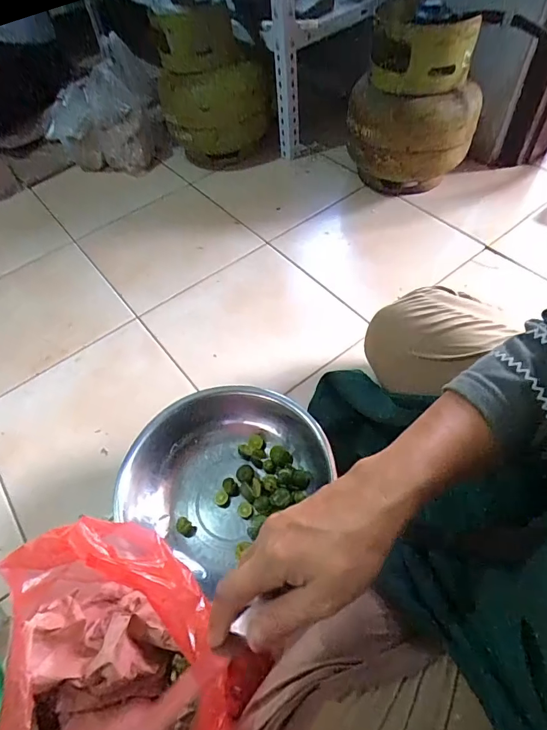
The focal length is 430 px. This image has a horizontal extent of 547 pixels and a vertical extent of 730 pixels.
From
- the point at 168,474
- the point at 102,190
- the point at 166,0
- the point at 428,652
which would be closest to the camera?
the point at 428,652

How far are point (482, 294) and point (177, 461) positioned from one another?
0.584 metres

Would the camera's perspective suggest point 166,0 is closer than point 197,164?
Yes

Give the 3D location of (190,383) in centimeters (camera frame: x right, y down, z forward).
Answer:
(-13.4, 3.0, 69.0)

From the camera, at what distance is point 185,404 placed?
0.580 metres

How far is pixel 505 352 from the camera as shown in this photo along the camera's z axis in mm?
317

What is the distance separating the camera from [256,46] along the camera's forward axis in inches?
34.59

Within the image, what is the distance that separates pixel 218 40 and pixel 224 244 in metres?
0.398

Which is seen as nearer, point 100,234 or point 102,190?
point 100,234

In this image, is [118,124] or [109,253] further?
[118,124]

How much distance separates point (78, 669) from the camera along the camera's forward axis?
36.0cm

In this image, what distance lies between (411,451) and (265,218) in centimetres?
95.6

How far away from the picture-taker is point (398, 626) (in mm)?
374

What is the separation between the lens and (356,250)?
849 millimetres

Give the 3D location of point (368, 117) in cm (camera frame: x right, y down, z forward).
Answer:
(17.7, -45.9, 79.3)

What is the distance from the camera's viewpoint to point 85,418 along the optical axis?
2.153 ft

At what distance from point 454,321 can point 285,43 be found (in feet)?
2.337

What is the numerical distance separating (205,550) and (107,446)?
0.216 m

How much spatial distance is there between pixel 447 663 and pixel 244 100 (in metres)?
1.029

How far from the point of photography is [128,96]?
98.6 centimetres

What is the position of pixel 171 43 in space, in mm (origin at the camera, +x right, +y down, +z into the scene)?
(-212, -667, 888)

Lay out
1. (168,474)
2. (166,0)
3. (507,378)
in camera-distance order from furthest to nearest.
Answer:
(166,0) > (168,474) > (507,378)

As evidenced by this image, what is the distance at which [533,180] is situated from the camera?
34.28 inches
